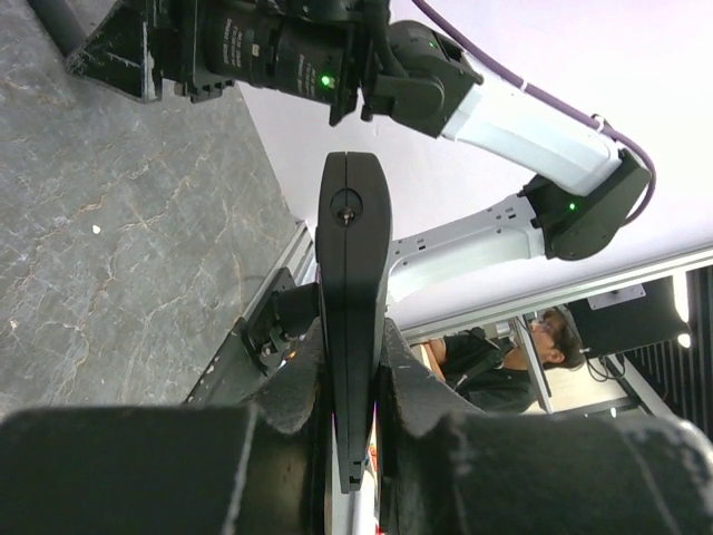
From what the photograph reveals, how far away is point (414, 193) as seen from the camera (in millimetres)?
821

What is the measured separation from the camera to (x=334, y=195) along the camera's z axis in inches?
3.20

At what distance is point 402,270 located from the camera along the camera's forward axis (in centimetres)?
50.2

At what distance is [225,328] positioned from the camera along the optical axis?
45.3 centimetres

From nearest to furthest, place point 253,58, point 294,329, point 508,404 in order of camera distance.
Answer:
1. point 253,58
2. point 294,329
3. point 508,404

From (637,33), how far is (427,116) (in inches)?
22.89

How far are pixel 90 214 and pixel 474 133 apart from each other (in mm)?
305

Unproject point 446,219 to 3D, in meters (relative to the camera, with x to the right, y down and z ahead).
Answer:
(0.160, -0.096, 0.846)

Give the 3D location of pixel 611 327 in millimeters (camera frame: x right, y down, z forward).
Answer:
(550, 130, 962)

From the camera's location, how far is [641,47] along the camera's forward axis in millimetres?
688

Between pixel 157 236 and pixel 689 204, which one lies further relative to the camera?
pixel 689 204

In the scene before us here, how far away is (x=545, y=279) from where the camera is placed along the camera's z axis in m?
0.867

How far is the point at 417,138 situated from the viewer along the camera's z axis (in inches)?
30.52

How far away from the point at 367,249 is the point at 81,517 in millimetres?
58

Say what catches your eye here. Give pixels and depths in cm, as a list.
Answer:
- remote (353,258): 7.9 cm

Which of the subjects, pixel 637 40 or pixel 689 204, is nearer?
pixel 637 40

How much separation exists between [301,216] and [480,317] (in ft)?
1.351

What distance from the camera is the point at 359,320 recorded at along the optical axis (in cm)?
8.4
